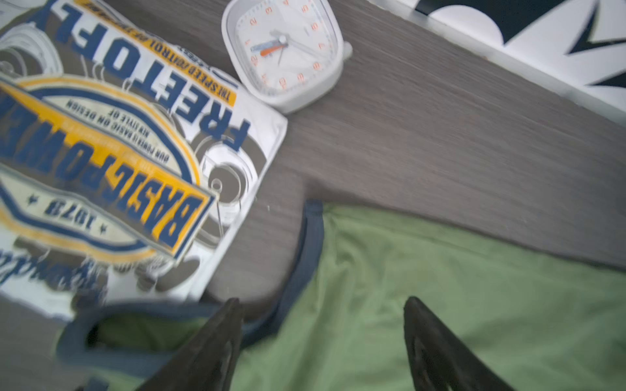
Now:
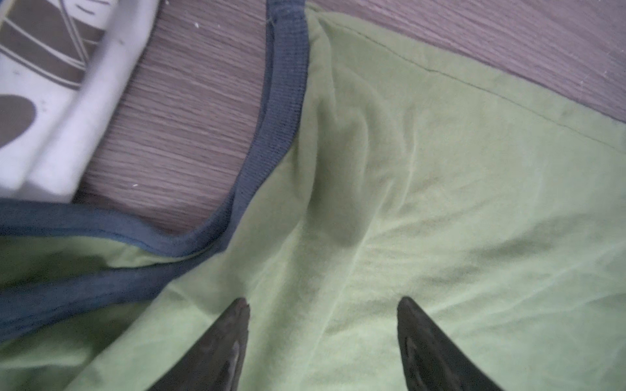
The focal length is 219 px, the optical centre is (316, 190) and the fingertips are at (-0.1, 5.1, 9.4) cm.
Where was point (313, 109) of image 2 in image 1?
[325, 259]
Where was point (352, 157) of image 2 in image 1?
[347, 282]
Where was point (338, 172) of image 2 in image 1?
[338, 292]
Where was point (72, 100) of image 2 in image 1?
[212, 254]
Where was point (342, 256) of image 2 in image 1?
[339, 341]
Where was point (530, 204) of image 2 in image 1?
[473, 311]
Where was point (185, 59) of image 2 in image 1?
[261, 224]
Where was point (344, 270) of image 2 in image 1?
[339, 350]
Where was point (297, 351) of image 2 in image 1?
out of view
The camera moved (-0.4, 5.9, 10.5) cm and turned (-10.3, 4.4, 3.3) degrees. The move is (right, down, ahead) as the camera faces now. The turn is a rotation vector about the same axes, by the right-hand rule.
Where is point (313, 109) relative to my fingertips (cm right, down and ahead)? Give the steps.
In image 1: (325, 259)
Lens distortion: small, but non-square pixels can throw off triangulation
Depth ≈ 11.9 cm
Right of the camera ≈ -0.2 cm
Down from the camera ≈ -4.1 cm
Offset = (right, down, depth) - fingertips = (-0.2, -4.1, 11.9) - (-0.1, 5.1, 9.4) = (-0.1, -9.2, 2.5) cm
Between the fingers? no
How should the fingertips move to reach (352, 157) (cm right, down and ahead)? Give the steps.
In image 1: (347, 282)
Lens distortion: small, but non-square pixels can throw off triangulation
Depth ≈ 12.5 cm
Right of the camera ≈ 2.1 cm
Down from the camera ≈ -1.7 cm
Offset = (right, down, depth) - fingertips = (2.1, -1.7, 12.5) - (-0.1, 5.1, 9.4) = (2.2, -6.8, 3.1) cm
Between the fingers? no
